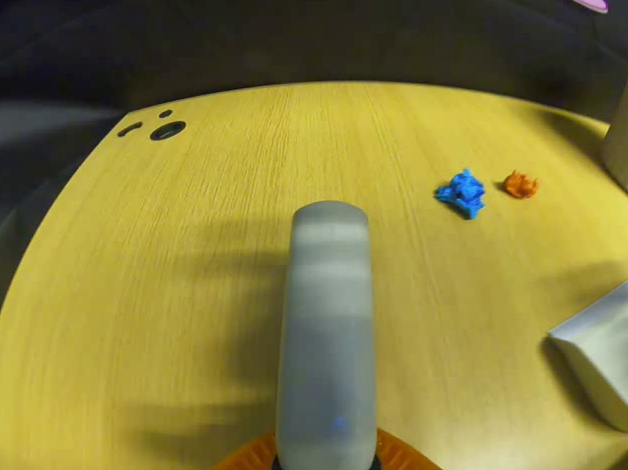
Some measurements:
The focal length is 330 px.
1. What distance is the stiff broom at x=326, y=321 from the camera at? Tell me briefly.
Approximately 0.120m.
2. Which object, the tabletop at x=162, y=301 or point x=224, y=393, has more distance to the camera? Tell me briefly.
The tabletop at x=162, y=301 sits farther back.
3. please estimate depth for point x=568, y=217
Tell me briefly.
0.265m or so.
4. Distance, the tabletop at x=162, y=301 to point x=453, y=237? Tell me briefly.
I get 0.240m.
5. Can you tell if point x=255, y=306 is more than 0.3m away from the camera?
no
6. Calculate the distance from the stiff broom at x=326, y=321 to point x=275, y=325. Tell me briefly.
0.096m
